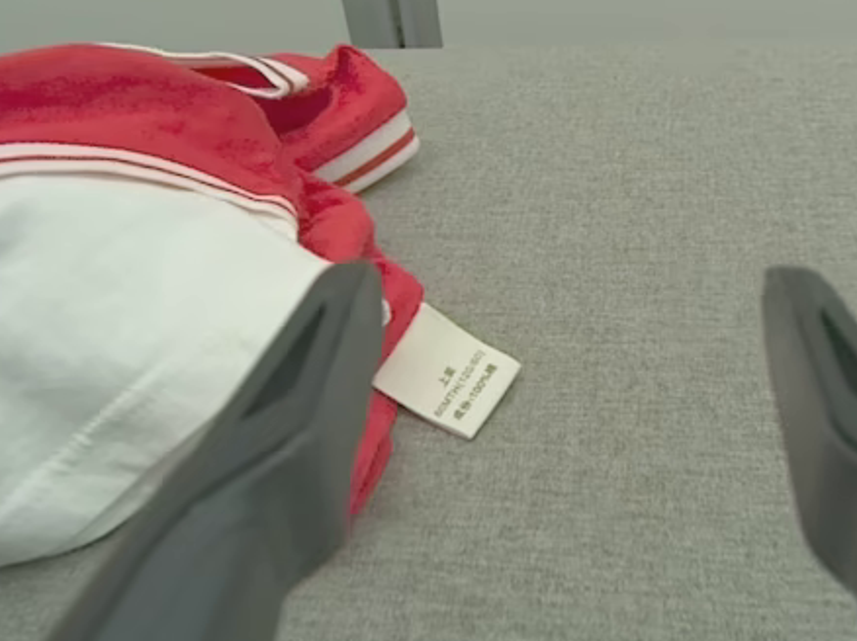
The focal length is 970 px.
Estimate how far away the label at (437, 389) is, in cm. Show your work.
Physical size ≈ 2.7 cm
Edge pixels: (419, 419), (471, 337)
Size in pixels = √((471 − 419)² + (419 − 337)²) = 97 px
Distance from the camera = focal length × physical size / size in pixels = 970 × 2.7 / 97 = 27.0 cm
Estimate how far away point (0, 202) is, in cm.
22.5
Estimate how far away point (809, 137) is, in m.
0.357
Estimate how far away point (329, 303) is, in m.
0.099
